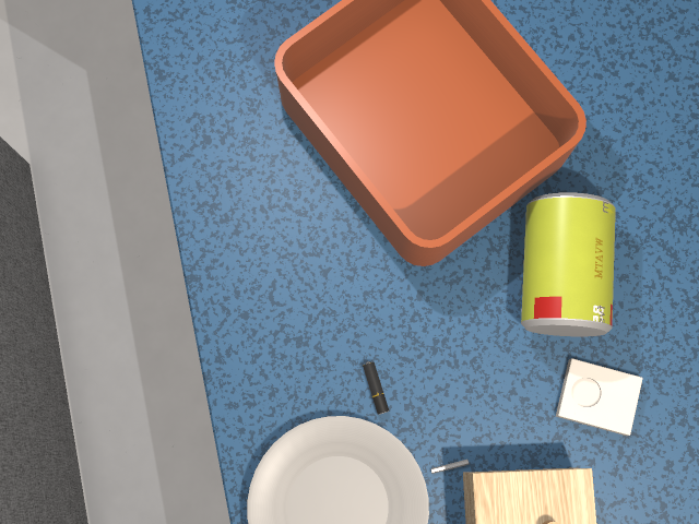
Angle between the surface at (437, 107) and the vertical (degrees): 90
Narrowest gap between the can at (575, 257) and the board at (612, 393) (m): 0.019
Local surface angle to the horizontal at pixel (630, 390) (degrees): 0
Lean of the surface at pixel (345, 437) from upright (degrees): 69
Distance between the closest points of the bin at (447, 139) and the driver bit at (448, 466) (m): 0.170
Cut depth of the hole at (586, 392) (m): 0.003
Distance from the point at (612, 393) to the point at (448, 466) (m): 0.152
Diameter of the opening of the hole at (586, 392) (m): 0.025
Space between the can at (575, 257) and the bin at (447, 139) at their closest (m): 0.010
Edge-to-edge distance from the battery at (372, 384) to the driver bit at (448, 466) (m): 0.059
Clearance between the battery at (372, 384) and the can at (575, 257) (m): 0.128
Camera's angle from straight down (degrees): 11
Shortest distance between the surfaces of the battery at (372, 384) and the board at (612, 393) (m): 0.142
